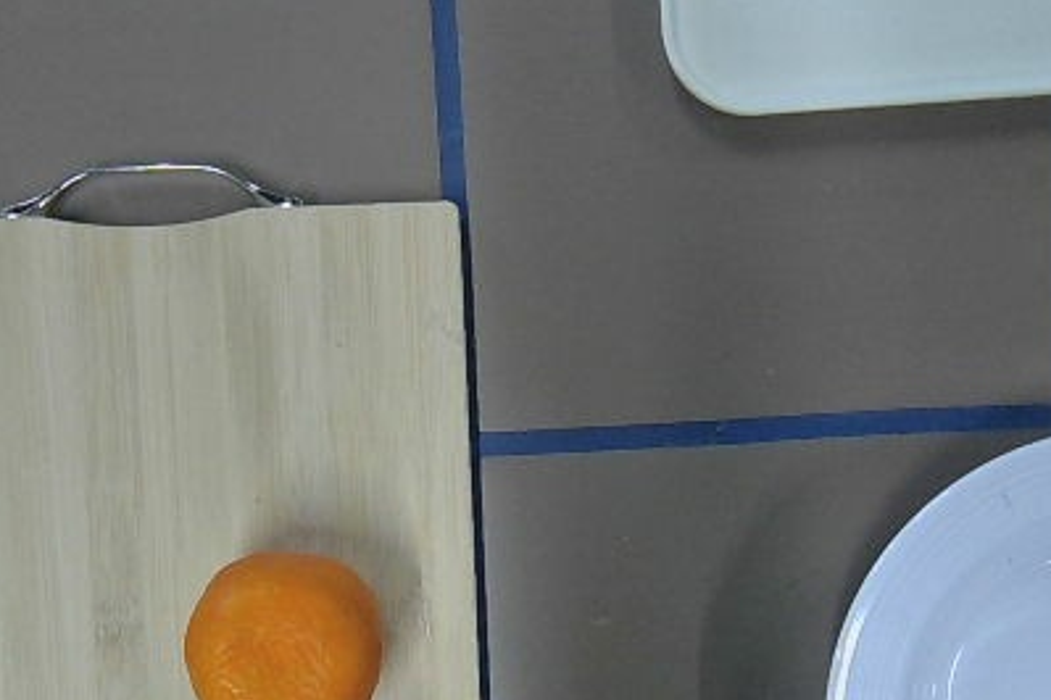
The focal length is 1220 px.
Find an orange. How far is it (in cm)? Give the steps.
Pixel: (283, 653)
Edges: (185, 651), (383, 651)
Size in the image = 383 - 185 = 198 px
True size ~ 6.9 cm
Depth = focal length * true size / size in the image = 1220 * 6.9 / 198 = 42.5 cm
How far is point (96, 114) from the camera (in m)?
0.476
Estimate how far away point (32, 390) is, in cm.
47.7
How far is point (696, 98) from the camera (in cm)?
47.4
